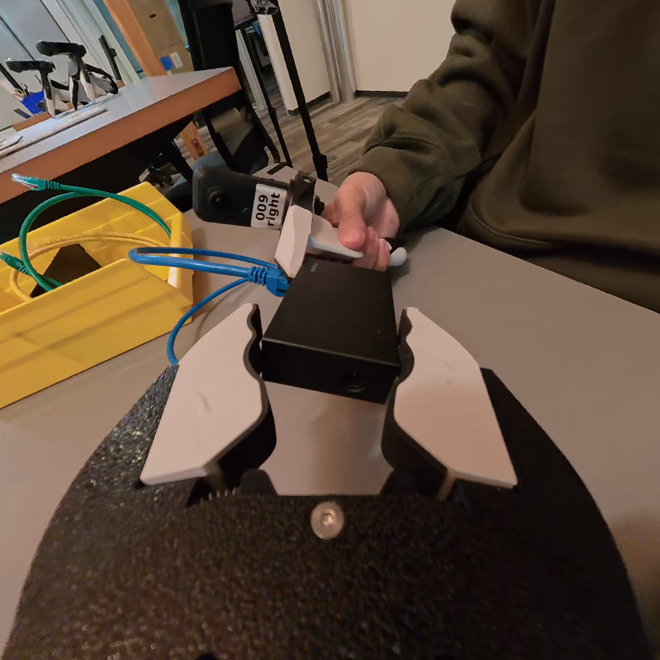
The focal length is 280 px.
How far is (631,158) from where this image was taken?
0.678 feet

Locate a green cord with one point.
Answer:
[69,195]

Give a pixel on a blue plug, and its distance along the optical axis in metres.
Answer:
[271, 280], 0.160 metres

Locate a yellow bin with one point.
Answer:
(89, 314)

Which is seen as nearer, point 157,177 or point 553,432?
point 553,432

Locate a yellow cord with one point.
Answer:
(89,237)

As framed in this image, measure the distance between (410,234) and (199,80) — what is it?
0.500m

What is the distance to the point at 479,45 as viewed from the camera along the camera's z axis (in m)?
0.272

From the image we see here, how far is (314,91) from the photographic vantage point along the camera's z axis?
3.500 meters

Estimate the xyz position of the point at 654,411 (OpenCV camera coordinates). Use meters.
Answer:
(0.196, 0.050, 0.167)

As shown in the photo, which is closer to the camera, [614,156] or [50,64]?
[614,156]

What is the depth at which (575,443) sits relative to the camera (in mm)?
168

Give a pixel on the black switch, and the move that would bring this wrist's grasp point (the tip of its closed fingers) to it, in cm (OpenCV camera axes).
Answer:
(339,304), offset (0.5, -0.1, -1.7)

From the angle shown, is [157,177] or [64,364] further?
[157,177]

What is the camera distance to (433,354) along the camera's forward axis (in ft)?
0.307

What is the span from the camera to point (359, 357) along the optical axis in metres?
0.103

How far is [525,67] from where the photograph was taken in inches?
10.50

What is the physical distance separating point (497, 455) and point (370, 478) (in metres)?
0.141

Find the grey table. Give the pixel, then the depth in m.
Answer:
[536, 357], 0.206 m

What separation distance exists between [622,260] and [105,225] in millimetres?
592

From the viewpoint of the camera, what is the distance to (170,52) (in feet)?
13.203

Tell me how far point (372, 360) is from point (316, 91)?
179.52 inches

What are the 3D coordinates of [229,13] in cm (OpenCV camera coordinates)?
(-35.5, -112.2, 98.2)
